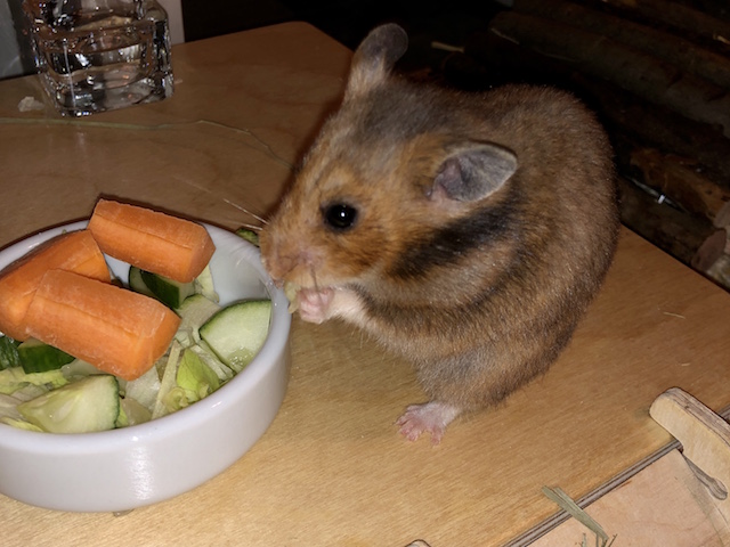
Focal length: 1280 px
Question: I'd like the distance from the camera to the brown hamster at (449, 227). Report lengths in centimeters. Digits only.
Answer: 29.3

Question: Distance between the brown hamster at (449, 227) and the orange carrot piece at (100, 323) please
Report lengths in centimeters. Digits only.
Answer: 8.1

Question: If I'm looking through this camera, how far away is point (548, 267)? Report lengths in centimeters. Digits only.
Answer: 30.0

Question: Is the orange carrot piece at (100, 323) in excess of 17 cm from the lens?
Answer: Yes.

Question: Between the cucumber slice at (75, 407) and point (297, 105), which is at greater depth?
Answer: point (297, 105)

